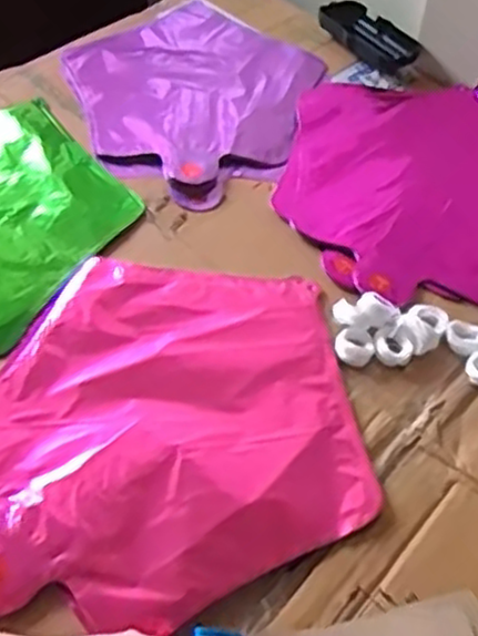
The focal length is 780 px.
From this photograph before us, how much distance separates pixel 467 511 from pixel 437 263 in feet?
0.60

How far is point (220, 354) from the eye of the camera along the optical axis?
51.8cm

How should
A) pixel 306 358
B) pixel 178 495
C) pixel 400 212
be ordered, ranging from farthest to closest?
pixel 400 212, pixel 306 358, pixel 178 495

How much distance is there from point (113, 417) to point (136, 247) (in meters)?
0.13

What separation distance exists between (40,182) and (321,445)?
11.52 inches

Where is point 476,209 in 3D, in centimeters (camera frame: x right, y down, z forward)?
(18.9, -8.7, 61.4)

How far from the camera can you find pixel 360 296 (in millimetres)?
539

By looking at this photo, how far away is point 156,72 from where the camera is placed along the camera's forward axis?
2.293ft

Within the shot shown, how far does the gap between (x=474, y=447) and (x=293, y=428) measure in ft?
0.36

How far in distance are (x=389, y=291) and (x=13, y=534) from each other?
0.934ft

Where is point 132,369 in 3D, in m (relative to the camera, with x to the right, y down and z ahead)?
(-0.067, 0.030, 0.510)

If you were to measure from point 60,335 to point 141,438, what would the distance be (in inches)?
3.64

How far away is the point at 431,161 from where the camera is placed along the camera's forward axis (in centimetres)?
64.7

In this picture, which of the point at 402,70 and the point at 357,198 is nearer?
the point at 357,198

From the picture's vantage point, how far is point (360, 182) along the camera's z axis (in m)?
0.62

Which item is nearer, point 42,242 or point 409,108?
point 42,242

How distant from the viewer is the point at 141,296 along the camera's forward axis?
543 millimetres

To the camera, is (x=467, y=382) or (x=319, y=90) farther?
(x=319, y=90)

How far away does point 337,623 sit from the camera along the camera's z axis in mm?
440

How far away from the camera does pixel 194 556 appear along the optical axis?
17.55 inches

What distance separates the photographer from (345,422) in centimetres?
49.6

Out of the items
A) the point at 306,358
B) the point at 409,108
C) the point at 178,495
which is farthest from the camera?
the point at 409,108

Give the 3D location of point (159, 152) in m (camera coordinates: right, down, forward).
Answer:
(-0.066, -0.137, 0.628)
